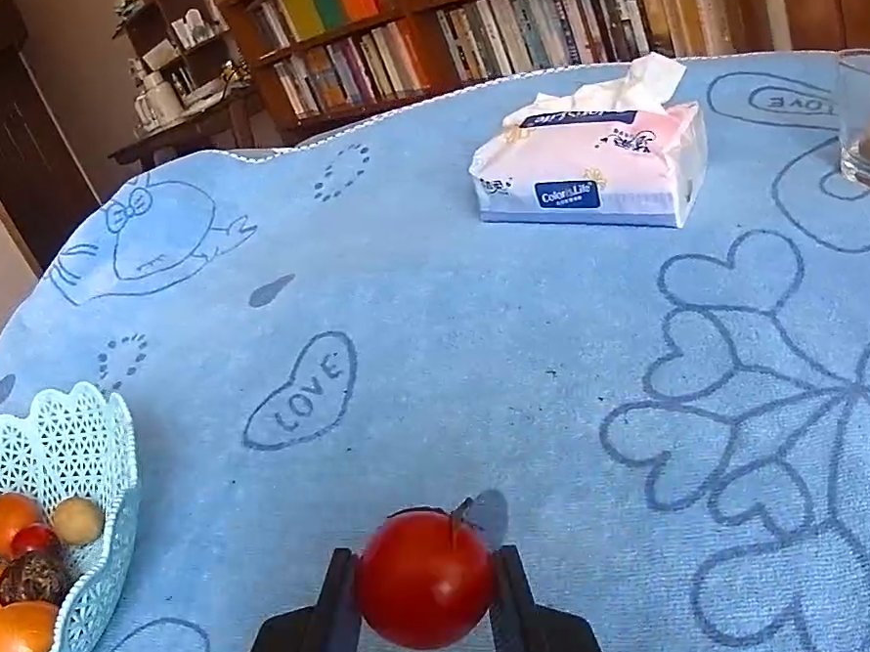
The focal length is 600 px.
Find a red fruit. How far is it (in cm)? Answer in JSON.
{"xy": [425, 590], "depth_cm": 10.8}
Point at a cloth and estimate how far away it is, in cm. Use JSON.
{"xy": [822, 547], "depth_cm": 15.6}
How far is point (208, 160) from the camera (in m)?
0.54
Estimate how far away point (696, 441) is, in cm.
20.3
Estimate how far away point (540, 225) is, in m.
0.34
